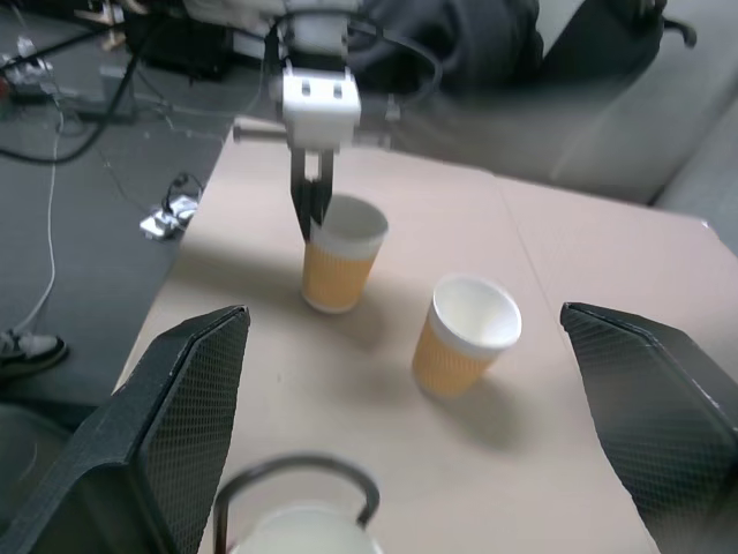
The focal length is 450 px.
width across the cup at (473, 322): 5.9 centimeters.
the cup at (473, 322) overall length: 9.9 centimeters.
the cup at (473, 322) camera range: 35.2 centimeters.
